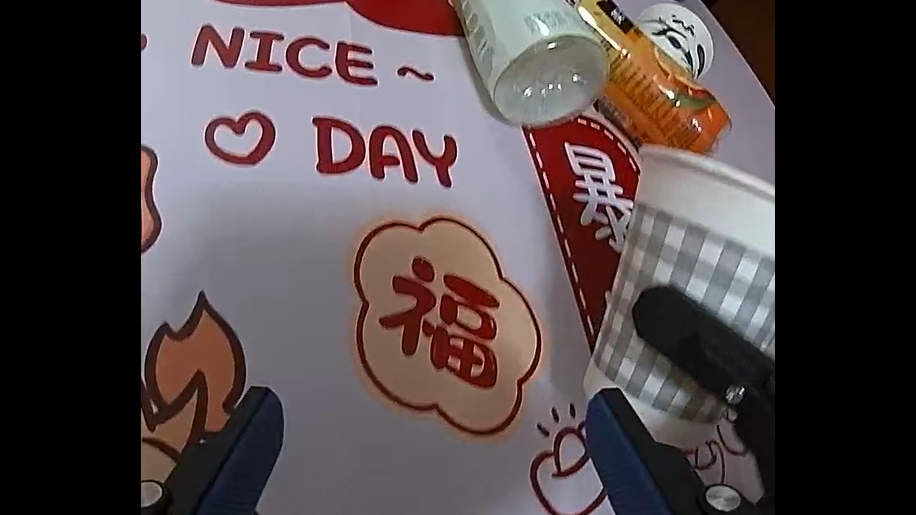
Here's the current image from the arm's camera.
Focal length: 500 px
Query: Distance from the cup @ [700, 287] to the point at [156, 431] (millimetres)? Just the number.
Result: 168
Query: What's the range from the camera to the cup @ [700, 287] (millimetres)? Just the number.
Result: 131
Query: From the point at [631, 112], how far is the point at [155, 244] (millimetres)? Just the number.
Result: 273
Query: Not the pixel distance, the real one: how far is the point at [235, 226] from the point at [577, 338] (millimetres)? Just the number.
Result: 152
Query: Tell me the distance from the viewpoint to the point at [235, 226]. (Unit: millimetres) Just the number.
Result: 168
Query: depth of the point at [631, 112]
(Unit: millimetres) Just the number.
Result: 294
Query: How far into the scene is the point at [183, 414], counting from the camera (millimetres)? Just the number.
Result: 132
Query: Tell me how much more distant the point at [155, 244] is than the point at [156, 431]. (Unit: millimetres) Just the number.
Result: 25
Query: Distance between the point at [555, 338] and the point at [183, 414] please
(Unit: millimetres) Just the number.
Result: 152
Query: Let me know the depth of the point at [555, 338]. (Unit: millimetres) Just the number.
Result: 214
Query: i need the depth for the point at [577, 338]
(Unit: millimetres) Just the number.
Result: 220
